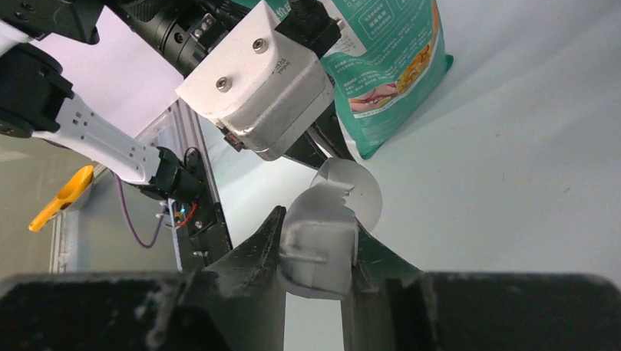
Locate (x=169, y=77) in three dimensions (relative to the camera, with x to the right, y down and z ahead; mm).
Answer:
(-356, -247, 832)

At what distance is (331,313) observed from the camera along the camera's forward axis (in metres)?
0.469

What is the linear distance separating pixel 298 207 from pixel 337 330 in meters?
0.401

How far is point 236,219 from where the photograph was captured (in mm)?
625

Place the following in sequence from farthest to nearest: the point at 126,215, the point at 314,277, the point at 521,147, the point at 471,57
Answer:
the point at 126,215
the point at 471,57
the point at 521,147
the point at 314,277

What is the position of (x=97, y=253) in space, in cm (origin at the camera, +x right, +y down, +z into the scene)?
(-52.3, 19.2, 81.3)

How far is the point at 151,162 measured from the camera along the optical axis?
566mm

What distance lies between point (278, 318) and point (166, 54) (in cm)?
17.0

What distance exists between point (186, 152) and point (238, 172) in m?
0.175

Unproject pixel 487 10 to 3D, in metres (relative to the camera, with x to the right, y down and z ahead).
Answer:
(0.281, -0.262, 0.513)

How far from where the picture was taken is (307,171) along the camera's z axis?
581mm

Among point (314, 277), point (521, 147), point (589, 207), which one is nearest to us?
point (314, 277)

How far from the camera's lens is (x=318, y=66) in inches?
4.83

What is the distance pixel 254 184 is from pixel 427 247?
1.106 ft

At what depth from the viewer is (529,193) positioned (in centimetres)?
39.7

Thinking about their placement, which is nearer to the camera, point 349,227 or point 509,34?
point 349,227

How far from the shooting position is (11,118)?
35.4 cm

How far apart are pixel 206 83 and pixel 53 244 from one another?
1092 millimetres

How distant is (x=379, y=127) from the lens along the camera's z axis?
0.453 m

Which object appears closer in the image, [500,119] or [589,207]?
[589,207]

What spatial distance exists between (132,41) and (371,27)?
633 millimetres

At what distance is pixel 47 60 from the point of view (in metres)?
0.380
